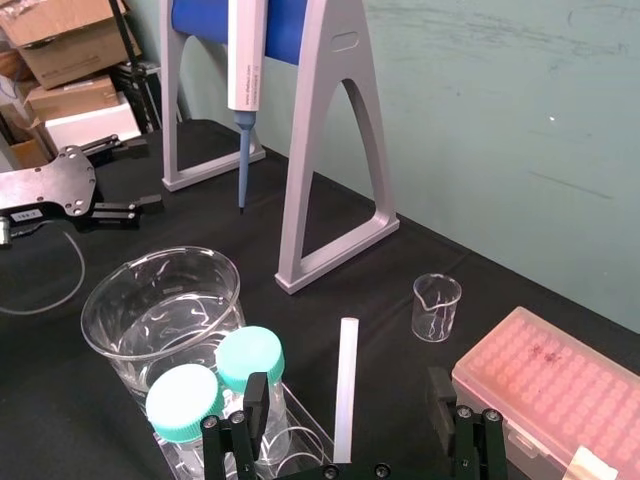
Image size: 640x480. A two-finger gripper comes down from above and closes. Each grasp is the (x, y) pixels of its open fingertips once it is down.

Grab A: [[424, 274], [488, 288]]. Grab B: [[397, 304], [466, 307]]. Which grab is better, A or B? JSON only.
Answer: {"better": "B", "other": "misses"}

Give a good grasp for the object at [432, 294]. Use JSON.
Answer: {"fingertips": [[398, 306], [467, 321]]}

